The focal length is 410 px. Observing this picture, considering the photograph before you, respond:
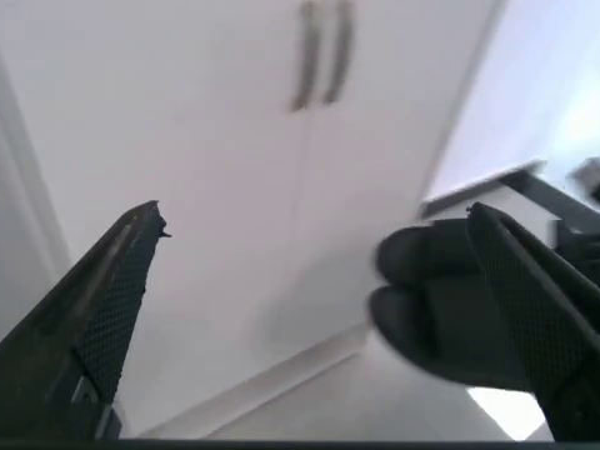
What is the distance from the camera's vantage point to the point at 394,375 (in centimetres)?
86.7

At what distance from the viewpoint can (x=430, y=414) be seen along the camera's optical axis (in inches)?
32.04

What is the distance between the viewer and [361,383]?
0.846 meters

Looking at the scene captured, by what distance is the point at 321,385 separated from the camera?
83.2 cm

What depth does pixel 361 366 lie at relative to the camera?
87.3 cm

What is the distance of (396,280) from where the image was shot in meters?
0.436

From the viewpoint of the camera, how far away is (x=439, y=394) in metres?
0.848

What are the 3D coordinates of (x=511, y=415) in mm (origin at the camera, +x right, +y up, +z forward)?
(427, -386, 829)

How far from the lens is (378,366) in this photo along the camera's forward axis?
87.8 centimetres

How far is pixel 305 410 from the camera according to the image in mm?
790
